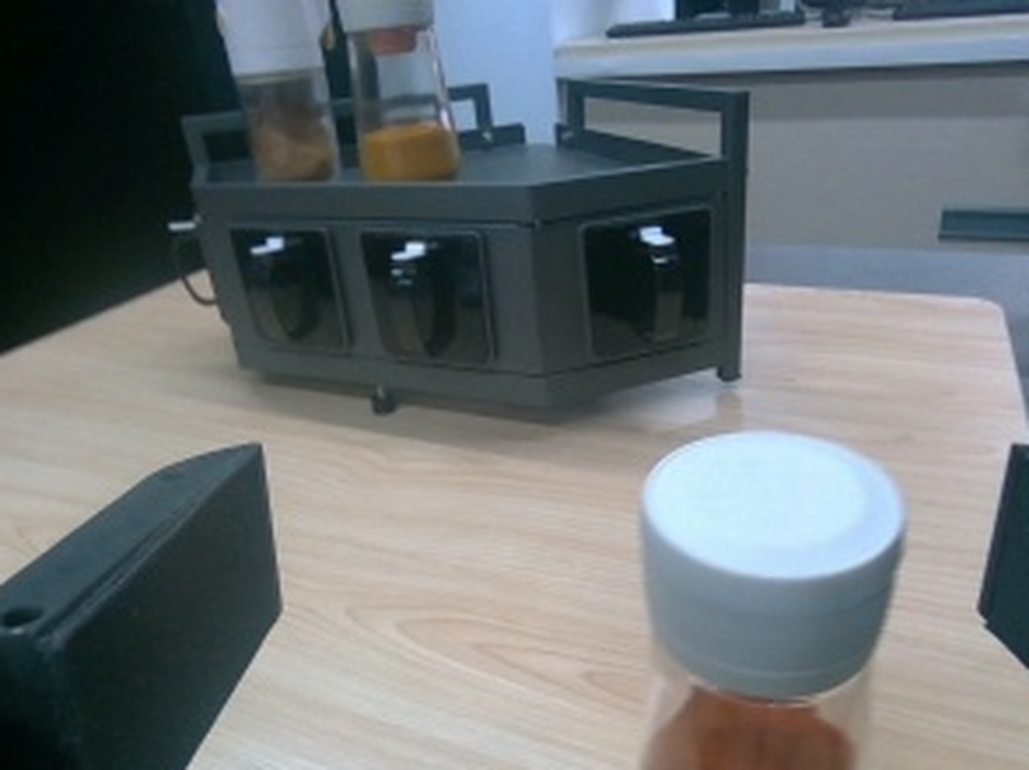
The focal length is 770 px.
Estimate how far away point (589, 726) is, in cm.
31.9
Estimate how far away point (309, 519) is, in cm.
46.6
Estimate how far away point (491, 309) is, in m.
0.506
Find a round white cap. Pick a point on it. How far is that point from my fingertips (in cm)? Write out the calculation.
Where the fingertips would meet: at (622, 465), depth ~ 11.2 cm
Round white cap: at (771, 512), depth ~ 18.5 cm
Ahead = object depth - fingertip depth = 18.5 - 11.2 = 7.3 cm
Right of the fingertips ~ 4.2 cm
Down from the fingertips ~ 1.6 cm
Straight-line distance = sqrt(ahead**2 + right**2 + down**2) = sqrt(7.3**2 + 4.2**2 + 1.6**2) = 8.6 cm
